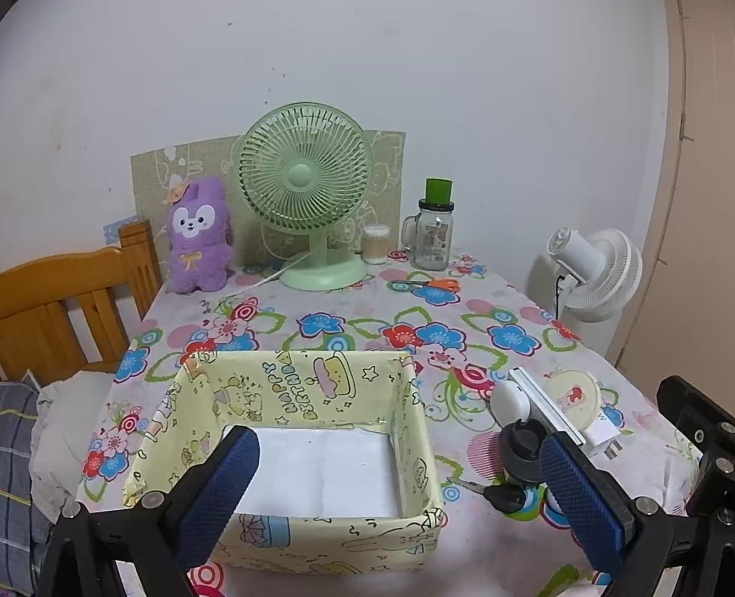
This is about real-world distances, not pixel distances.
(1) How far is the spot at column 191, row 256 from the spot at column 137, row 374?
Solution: approximately 25.9 cm
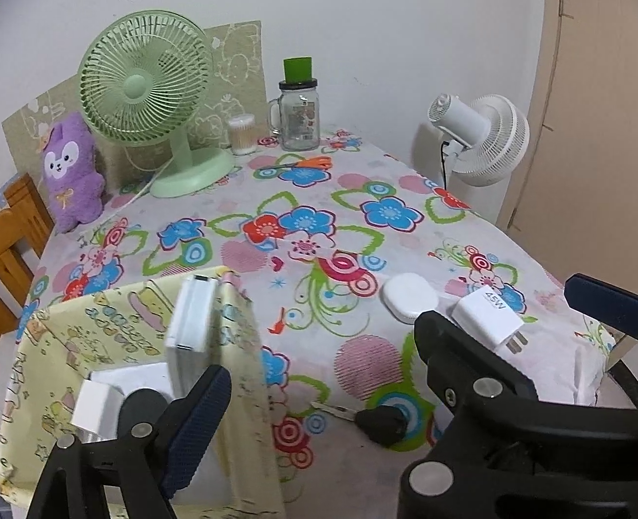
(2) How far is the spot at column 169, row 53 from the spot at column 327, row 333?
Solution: approximately 40.4 cm
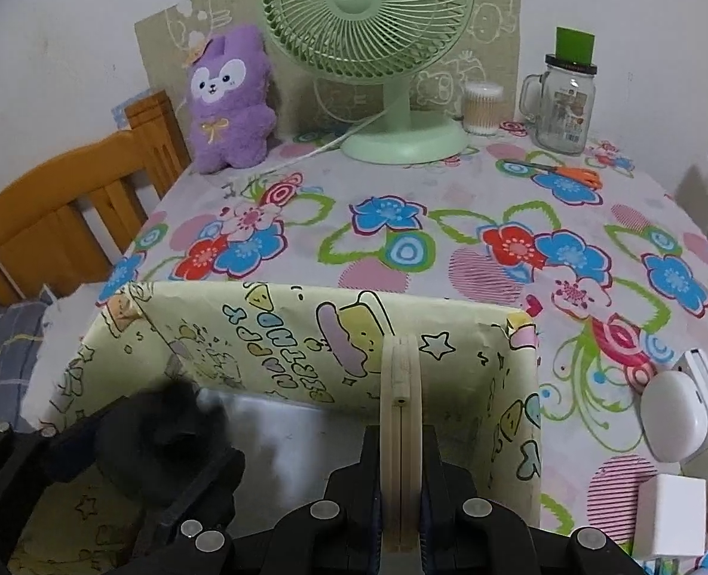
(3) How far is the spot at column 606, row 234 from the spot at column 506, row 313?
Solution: approximately 26.7 cm
